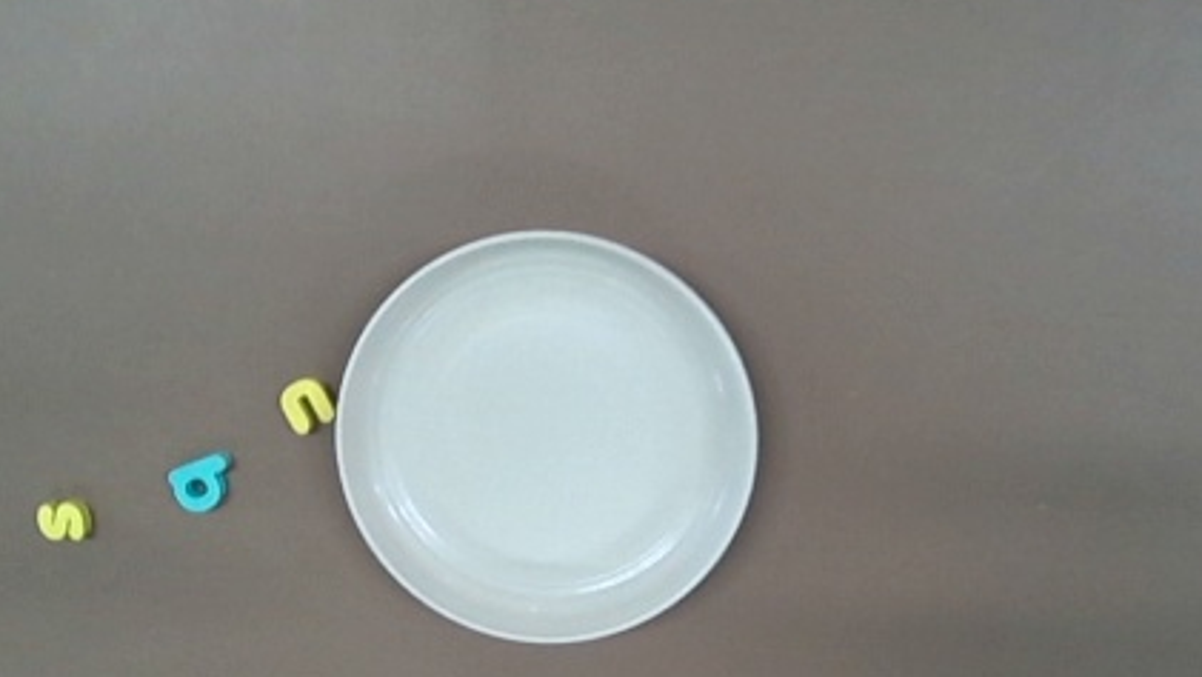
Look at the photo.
The plate width?
[1] 84.2 centimeters
[2] 19.9 centimeters
[3] 41.0 centimeters
Answer:
2
Give the depth of the plate relative to the camera.
[1] 25.2 centimeters
[2] 53.7 centimeters
[3] 11.8 centimeters
[4] 5.6 centimeters
Answer:
2
